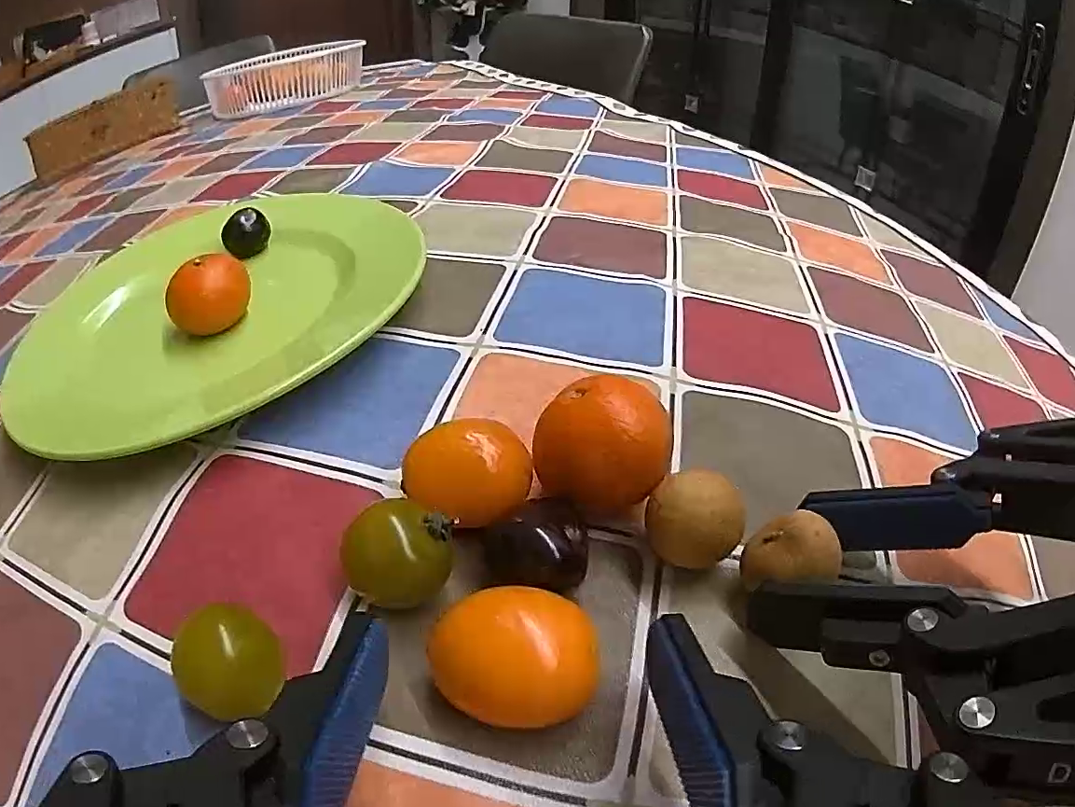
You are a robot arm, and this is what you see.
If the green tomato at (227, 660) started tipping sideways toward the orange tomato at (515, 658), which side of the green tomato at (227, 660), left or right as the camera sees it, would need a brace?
right
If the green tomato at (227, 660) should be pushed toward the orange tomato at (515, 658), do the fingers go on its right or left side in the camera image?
left
